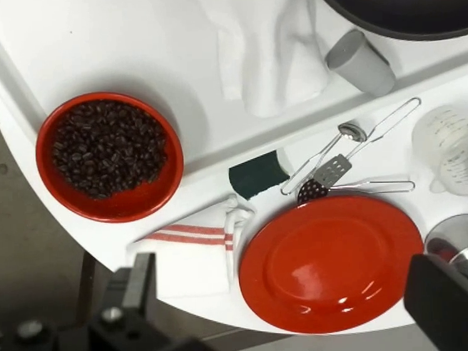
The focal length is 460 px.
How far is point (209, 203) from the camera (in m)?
0.614
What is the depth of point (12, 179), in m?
1.435
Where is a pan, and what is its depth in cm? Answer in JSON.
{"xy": [429, 9], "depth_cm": 45.7}
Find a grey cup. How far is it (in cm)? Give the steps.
Position in the image: (361, 62)
Endpoints: (337, 41), (388, 92)
Size in pixels = √((388 − 337)² + (92 − 41)²) = 72 px
Real size ≈ 7.7 cm
Depth = focal length × real size / size in pixels = 460 × 7.7 / 72 = 49.2 cm
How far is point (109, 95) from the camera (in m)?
0.470
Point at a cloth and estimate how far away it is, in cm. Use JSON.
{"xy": [273, 61], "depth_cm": 47.5}
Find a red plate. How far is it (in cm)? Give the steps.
Position in the image: (330, 264)
Endpoints: (242, 294), (419, 235)
Size in pixels = √((419 − 242)² + (294 − 235)²) = 187 px
Real size ≈ 25.2 cm
Depth = focal length × real size / size in pixels = 460 × 25.2 / 187 = 62.0 cm
